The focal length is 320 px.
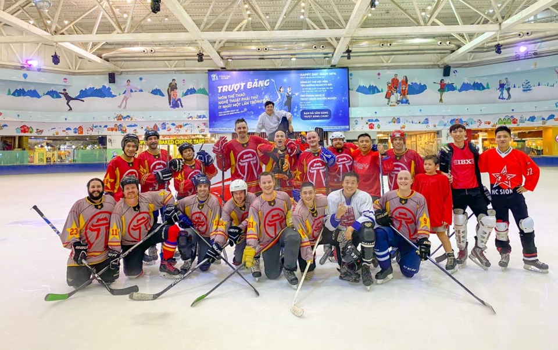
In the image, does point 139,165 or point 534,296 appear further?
point 139,165

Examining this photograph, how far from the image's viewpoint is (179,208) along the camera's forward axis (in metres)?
3.07

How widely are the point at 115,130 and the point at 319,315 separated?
49.8 feet

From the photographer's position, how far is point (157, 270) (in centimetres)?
312

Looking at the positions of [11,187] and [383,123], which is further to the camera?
[383,123]

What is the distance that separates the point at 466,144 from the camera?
3.10 metres

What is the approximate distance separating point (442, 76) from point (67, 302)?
51.3 feet

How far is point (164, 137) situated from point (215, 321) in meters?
14.0

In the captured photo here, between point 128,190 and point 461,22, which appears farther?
point 461,22

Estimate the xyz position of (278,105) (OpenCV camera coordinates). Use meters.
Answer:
(-0.04, -2.96, 13.66)

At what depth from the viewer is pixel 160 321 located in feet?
6.79

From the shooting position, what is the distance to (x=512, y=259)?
320 centimetres

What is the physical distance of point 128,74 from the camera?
14.6 metres

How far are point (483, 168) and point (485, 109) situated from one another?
12973 mm

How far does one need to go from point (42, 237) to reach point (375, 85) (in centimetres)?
1338

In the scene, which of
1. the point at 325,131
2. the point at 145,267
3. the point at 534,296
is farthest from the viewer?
the point at 325,131

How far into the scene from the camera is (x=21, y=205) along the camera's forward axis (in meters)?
6.68

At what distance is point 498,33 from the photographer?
30.4ft

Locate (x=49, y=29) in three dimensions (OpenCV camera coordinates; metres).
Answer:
(-6.79, -4.32, 9.45)

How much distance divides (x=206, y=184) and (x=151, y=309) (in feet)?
3.81

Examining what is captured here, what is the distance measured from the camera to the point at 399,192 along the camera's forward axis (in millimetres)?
2811

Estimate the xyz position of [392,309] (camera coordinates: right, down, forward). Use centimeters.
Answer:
(78, 93, 220)

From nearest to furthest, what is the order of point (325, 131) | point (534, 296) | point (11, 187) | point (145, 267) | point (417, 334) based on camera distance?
point (417, 334)
point (534, 296)
point (145, 267)
point (11, 187)
point (325, 131)
